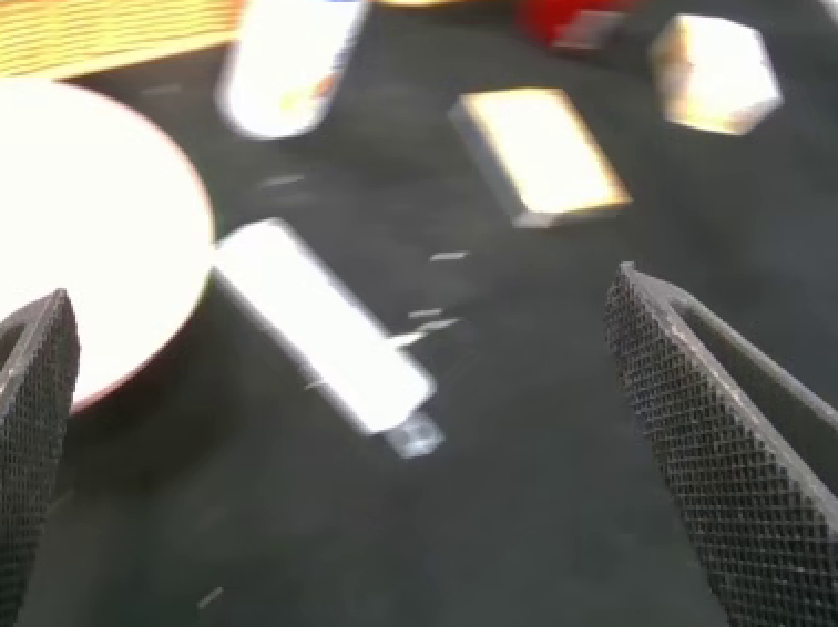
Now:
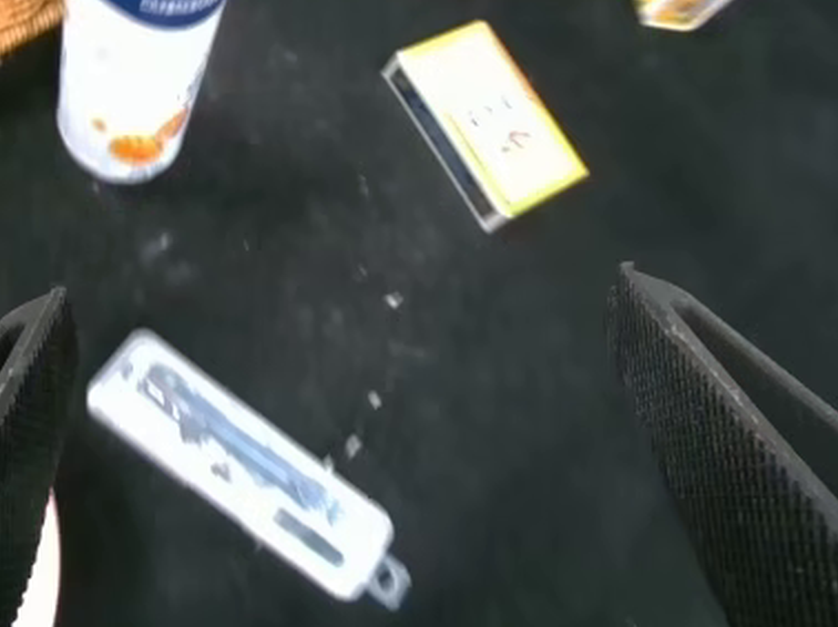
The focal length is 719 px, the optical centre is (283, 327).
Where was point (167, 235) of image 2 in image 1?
[295, 175]
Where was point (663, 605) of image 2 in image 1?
[658, 524]
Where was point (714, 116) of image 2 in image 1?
[737, 192]
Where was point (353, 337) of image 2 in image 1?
[421, 269]
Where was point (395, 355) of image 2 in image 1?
[452, 288]
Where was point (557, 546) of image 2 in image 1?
[568, 452]
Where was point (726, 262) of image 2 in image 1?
[738, 294]
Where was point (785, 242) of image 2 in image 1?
[795, 292]
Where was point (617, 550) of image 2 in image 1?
[620, 471]
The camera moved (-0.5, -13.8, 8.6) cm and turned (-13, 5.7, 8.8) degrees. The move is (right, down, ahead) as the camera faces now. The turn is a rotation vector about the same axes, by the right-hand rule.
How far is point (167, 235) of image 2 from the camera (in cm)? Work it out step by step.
In image 1: (295, 175)
Lens distortion: small
Without the rotation = (295, 175) rotated by (13, -5.7, -8.8) degrees = (183, -2)
Shift in y = -2 − 235 = -237 px
Pixels from centre = -2 − 327 = -329 px
Depth = (focal length × move down − pixels from centre × move ahead) ÷ shift = (719 × (-13.8) − (-329) × 8.6) ÷ (-237) = (-9922.2 − (-2829.4)) ÷ (-237) = -7092.8 ÷ (-237) = 29.9 cm
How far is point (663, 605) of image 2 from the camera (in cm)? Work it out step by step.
In image 1: (658, 524)
Lens distortion: small
Without the rotation = (658, 524) rotated by (13, -5.7, -8.8) degrees = (575, 302)
Shift in y = 302 − 605 = -303 px
Pixels from centre = 302 − 327 = -25 px
Depth = (focal length × move down − pixels from centre × move ahead) ÷ shift = (719 × (-13.8) − (-25) × 8.6) ÷ (-303) = (-9922.2 − (-215)) ÷ (-303) = -9707.2 ÷ (-303) = 32.0 cm
